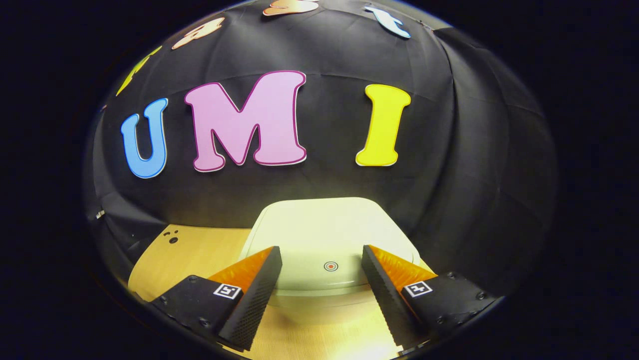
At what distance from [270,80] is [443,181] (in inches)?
30.34

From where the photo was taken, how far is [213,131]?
13.77 inches

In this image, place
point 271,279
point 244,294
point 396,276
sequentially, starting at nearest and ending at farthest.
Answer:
1. point 244,294
2. point 396,276
3. point 271,279

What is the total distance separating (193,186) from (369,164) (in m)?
0.61

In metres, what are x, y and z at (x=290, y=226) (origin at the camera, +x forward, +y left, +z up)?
(0.213, 0.041, -0.066)

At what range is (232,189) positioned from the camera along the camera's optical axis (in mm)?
468

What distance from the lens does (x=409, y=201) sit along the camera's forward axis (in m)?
0.61

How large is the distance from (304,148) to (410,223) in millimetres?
630

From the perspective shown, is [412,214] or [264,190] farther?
[412,214]

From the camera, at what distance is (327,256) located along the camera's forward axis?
0.15 meters

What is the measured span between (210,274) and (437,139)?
0.99 m

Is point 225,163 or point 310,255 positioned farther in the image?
point 225,163

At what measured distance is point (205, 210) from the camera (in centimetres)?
50.2

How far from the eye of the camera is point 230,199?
1.605 ft

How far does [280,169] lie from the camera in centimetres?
45.6

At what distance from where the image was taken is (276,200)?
52.1 centimetres

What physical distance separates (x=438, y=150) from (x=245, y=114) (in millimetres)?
698

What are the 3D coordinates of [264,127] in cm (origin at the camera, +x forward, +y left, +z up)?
(37.9, 14.7, 17.2)

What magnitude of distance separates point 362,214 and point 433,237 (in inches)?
25.31

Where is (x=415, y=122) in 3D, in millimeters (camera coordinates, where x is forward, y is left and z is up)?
(435, -326, 241)

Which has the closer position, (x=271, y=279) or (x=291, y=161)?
(x=271, y=279)

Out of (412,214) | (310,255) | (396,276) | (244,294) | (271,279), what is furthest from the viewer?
(412,214)

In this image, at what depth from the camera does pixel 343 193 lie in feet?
1.78
